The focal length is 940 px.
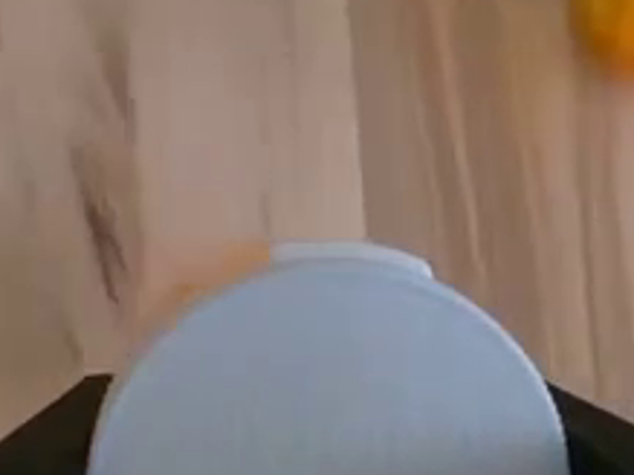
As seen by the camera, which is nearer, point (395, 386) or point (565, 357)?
point (395, 386)

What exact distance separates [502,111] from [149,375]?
0.13 meters

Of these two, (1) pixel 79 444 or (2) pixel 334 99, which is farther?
(2) pixel 334 99

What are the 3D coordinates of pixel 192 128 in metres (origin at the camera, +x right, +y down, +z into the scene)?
(-0.025, -0.021, 0.184)

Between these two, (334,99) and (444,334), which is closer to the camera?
(444,334)

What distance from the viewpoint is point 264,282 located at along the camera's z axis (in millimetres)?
83

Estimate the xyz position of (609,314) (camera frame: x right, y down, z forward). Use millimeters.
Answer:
(58, 15, 194)

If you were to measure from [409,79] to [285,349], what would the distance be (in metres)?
0.12

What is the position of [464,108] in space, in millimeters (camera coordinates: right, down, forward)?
(29, -26, 192)

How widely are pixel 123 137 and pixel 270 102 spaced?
1.17 inches

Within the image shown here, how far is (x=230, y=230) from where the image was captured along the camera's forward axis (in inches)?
7.25

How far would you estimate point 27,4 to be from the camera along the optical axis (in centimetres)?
18.1

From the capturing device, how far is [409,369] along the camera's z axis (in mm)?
84

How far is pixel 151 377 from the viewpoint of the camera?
8.2cm

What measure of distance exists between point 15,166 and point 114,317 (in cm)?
3.5

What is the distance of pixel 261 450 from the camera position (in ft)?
0.27

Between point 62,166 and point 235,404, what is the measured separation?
110mm

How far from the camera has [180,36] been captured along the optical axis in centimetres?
18.5

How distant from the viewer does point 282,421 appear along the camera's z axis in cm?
8.3

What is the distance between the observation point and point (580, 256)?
19.4cm

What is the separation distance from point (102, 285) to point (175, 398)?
0.10 metres
